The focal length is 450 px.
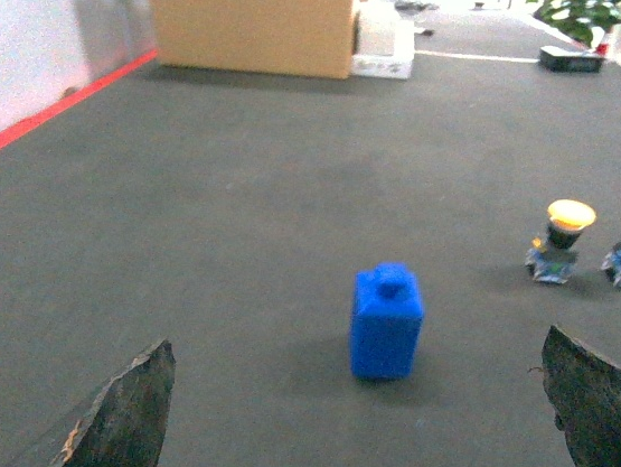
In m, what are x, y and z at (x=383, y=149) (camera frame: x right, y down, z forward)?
(0.118, -0.135, 0.738)

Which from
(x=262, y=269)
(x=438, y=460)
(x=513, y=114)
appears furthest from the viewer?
(x=513, y=114)

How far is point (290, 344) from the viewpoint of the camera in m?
0.379

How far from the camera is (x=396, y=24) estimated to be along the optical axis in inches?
41.16

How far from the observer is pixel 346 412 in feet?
1.064

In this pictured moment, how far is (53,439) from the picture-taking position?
67mm

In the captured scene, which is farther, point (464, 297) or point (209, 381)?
point (464, 297)

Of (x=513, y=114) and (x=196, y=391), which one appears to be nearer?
(x=196, y=391)

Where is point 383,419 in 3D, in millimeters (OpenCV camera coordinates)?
(52, 134, 320)

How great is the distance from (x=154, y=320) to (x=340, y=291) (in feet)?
0.562

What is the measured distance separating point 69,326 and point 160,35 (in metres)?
0.858

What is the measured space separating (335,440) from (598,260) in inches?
14.24

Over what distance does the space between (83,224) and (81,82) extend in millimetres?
573

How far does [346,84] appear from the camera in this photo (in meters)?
1.034

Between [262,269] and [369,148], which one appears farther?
[369,148]

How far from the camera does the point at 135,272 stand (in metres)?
0.456

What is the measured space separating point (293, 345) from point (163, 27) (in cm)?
92.2

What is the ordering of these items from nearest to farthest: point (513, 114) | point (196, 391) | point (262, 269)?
point (196, 391)
point (262, 269)
point (513, 114)

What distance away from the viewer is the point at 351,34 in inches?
40.05

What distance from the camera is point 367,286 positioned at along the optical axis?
330 mm

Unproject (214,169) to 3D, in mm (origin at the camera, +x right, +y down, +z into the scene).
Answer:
(-138, -91, 659)

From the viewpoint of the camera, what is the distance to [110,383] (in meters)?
0.080

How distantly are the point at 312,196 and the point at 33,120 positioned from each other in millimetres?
566
